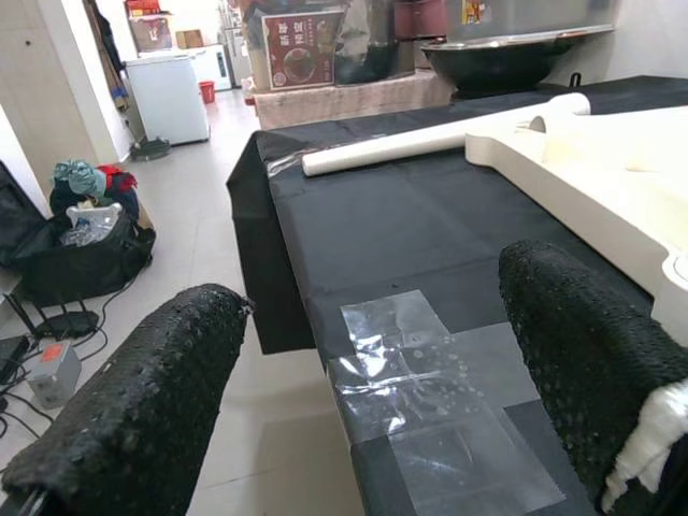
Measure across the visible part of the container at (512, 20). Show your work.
True size ≈ 36.5 cm
Opposite edges: (447, 20), (612, 20)
Size in the image = 612 − 447 = 165 px
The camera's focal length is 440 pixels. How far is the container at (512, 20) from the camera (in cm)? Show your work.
Depth = focal length × true size / size in the image = 440 × 36.5 / 165 = 97.3 cm
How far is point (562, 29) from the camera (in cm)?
95.2
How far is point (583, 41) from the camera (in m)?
0.98
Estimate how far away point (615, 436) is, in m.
0.06
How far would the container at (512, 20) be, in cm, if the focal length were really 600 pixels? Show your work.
Depth = focal length × true size / size in the image = 600 × 36.5 / 165 = 132.7 cm
